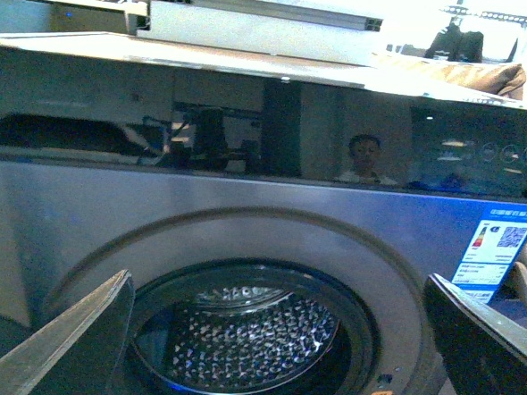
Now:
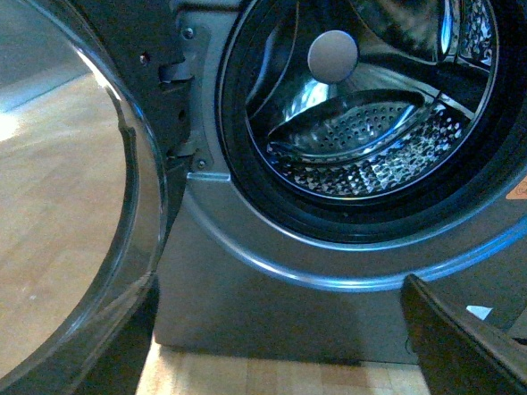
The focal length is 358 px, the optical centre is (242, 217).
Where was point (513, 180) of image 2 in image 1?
out of view
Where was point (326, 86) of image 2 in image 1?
hidden
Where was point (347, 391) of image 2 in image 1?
out of view
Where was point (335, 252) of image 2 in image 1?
out of view
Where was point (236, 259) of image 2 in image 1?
out of view
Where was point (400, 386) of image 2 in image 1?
out of view
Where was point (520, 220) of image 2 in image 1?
out of view
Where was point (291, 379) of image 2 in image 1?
out of view
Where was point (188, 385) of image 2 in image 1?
out of view
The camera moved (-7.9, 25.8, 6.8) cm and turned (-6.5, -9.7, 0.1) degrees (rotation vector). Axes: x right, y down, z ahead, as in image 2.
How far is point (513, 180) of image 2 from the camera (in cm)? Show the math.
Same point in image 1: out of view, so can't triangulate
Depth ≈ 43.0 cm
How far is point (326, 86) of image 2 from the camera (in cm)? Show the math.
Same point in image 1: hidden, so can't triangulate
Depth ≈ 81.4 cm
